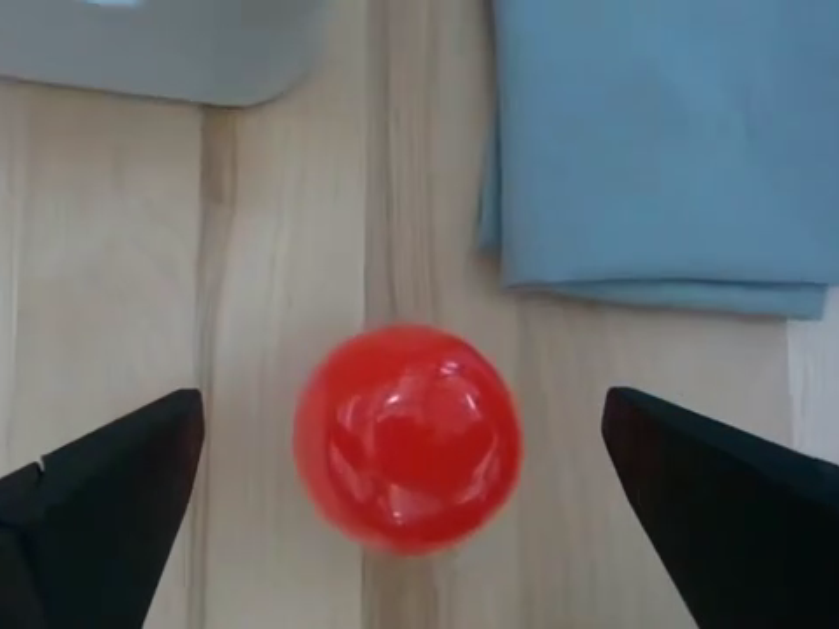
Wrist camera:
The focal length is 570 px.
What's the forward offset of the round red produce from the fingertips along the tool axis? (in centimeters) Answer in JSON. Answer: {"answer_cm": 1.3}
What is the up/down distance the TCP must travel in the tool frame to align with the round red produce? (in centimeters) Answer in JSON. Use signs: + is up. Answer: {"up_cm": -1.2}
